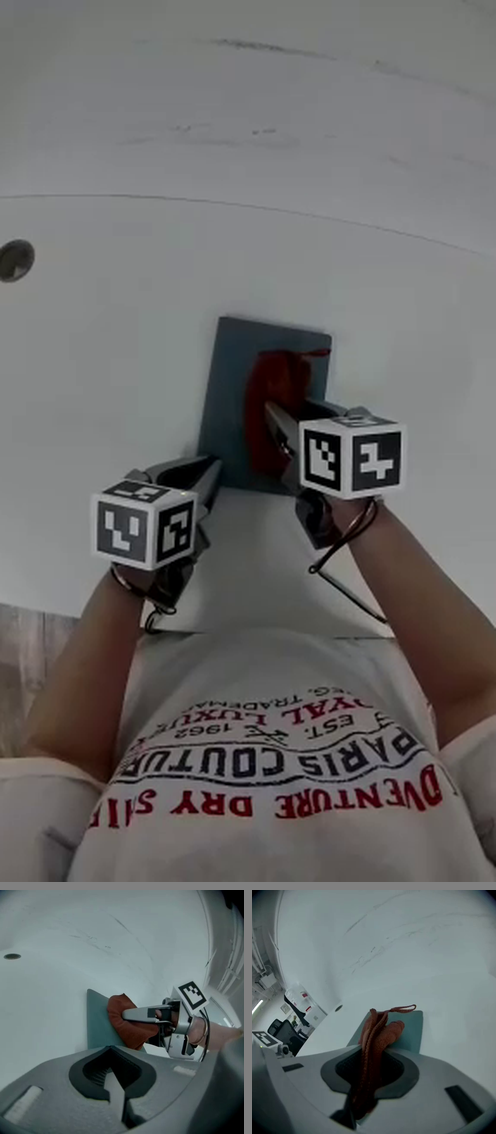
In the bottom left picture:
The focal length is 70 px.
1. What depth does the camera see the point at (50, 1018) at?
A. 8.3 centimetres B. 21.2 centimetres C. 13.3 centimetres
A
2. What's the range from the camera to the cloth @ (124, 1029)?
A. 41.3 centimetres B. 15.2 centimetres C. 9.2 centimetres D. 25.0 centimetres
B
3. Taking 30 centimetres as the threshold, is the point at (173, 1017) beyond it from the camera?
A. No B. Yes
A
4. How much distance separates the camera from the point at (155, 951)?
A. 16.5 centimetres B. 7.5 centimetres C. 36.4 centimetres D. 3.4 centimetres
C
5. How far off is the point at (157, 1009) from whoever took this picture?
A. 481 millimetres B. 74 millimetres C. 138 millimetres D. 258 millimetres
C
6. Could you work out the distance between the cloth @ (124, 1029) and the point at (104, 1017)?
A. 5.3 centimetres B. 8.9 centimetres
A
